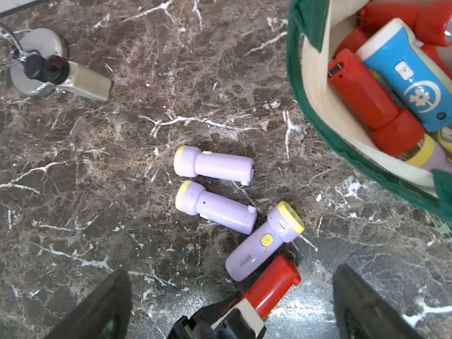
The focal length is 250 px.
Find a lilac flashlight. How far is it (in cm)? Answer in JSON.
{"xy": [282, 226], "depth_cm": 32.2}
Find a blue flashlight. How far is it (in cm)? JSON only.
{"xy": [390, 54], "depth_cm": 25.7}
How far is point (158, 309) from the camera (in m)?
0.400
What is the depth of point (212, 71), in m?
0.433
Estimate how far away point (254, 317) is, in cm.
24.4
